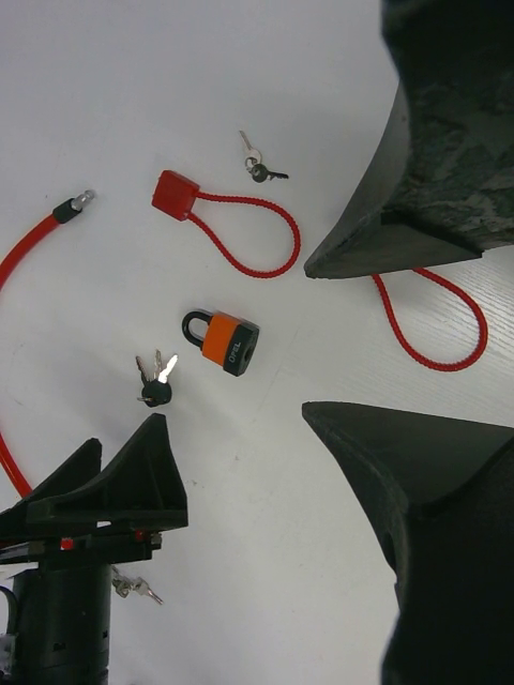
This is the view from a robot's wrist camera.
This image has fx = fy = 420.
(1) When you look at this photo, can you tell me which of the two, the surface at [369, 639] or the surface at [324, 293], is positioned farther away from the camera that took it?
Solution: the surface at [369, 639]
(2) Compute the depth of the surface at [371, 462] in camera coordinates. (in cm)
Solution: 8.6 cm
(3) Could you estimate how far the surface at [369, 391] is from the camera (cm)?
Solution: 35.5 cm
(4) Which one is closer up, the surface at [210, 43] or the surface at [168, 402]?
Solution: the surface at [210, 43]
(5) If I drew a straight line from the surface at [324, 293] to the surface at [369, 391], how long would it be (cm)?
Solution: 9.1 cm
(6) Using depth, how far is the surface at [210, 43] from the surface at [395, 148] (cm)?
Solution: 34.9 cm
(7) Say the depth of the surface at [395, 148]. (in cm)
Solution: 7.0 cm
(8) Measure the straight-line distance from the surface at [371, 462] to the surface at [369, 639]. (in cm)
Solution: 42.7 cm
